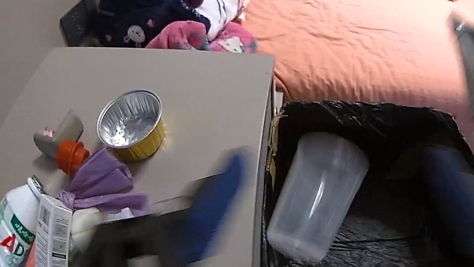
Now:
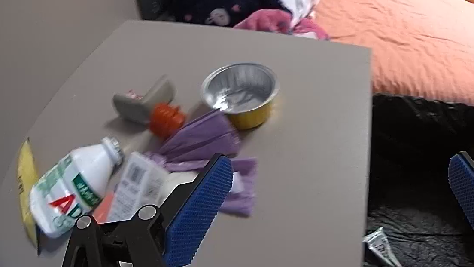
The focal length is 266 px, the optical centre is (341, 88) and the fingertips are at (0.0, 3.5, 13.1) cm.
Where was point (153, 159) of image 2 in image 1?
[60, 198]
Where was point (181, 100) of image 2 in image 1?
[89, 132]
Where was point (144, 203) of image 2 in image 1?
[55, 241]
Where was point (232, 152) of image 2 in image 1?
[127, 186]
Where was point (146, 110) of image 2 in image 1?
[56, 148]
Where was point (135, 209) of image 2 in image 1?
[49, 248]
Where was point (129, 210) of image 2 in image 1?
[46, 249]
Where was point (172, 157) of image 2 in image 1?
[79, 193]
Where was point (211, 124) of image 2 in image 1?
[102, 160]
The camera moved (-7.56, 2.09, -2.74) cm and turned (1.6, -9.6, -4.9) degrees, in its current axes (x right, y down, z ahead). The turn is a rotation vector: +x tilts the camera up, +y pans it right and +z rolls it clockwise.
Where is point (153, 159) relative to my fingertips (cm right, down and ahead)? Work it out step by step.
Match in image 1: (60, 198)
Lens distortion: too large to triangulate
Depth by eye ~ 20.0 cm
Right of the camera ~ -18.1 cm
Down from the camera ~ 6.8 cm
From the fingertips = (right, down, depth) - fingertips = (-18.1, 6.8, 20.0) - (0.0, 3.5, 13.1) = (-18.1, 3.3, 6.9) cm
Between the fingers? no
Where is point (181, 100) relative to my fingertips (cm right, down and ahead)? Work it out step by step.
Match in image 1: (89, 132)
Lens distortion: too large to triangulate
Depth by eye ~ 28.2 cm
Right of the camera ~ -19.6 cm
Down from the camera ~ 1.5 cm
From the fingertips = (right, down, depth) - fingertips = (-19.6, 1.5, 28.2) - (0.0, 3.5, 13.1) = (-19.6, -2.0, 15.1) cm
Between the fingers? no
